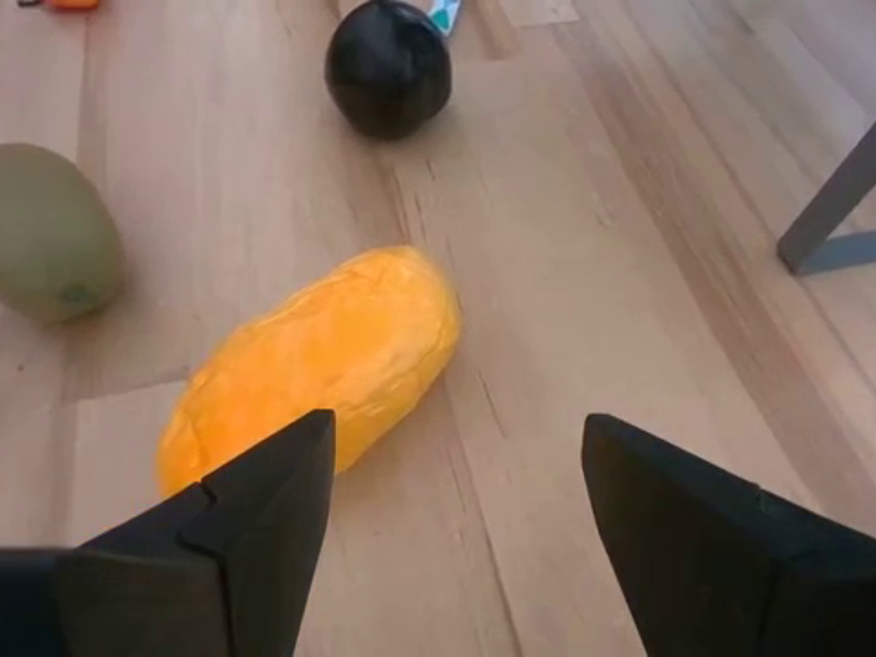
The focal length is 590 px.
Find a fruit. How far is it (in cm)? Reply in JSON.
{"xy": [314, 371], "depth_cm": 16.8}
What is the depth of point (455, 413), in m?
0.215
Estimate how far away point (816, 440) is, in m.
0.213
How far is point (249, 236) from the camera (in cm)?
25.2
